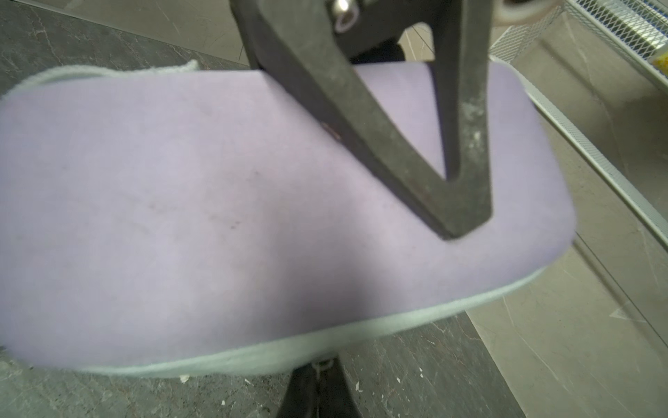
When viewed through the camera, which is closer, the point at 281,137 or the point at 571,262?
the point at 281,137

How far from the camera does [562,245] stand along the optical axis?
0.086 m

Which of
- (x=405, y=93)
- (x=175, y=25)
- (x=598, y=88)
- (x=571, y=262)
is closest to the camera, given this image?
(x=405, y=93)

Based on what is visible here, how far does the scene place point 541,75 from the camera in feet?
1.267

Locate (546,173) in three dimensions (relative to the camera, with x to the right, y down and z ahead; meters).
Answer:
(0.086, -0.013, 0.089)

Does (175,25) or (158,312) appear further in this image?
(175,25)

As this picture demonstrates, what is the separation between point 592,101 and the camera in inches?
13.84

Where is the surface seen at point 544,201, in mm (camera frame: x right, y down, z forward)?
(83, -3, 86)

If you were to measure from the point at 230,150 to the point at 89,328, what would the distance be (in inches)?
2.22

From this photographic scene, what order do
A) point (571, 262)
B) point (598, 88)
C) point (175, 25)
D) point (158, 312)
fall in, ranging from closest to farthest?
point (158, 312), point (598, 88), point (571, 262), point (175, 25)

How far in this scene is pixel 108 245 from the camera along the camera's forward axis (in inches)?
2.53

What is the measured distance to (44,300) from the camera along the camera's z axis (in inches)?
2.29

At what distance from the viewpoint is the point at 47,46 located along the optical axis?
0.298 metres

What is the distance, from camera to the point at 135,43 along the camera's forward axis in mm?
374

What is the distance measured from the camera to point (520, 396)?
0.454m

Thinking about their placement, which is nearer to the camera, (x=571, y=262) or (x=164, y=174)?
(x=164, y=174)

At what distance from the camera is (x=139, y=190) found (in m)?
0.069

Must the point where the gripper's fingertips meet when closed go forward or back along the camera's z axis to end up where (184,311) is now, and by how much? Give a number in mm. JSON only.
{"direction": "back", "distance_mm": 33}

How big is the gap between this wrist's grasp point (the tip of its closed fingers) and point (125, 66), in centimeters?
45.7

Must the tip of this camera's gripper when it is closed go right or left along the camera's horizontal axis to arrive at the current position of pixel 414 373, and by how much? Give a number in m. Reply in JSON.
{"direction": "right", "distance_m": 0.139}

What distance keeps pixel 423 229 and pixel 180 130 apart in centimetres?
8.3

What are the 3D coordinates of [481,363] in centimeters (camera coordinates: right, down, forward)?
(30.3, 27.2, 44.2)

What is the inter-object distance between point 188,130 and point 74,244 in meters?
0.042

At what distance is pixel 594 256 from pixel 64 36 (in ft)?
2.736

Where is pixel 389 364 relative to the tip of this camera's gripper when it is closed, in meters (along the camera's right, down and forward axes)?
(0.097, 0.157, 0.241)

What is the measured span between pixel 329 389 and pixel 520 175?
0.315 feet

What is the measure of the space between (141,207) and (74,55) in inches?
16.39
